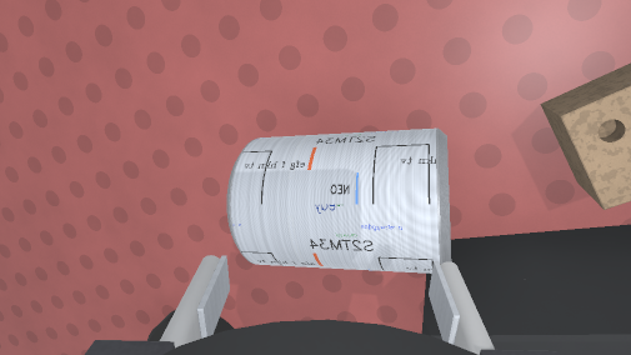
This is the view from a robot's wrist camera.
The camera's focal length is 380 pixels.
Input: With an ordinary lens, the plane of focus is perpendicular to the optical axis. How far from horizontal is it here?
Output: 27 deg
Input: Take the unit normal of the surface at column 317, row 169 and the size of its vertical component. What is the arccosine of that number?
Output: 46 deg
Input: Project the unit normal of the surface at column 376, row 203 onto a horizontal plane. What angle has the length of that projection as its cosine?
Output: 70 deg
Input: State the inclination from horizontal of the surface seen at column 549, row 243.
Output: 90 deg
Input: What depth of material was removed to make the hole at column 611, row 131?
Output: 1 cm
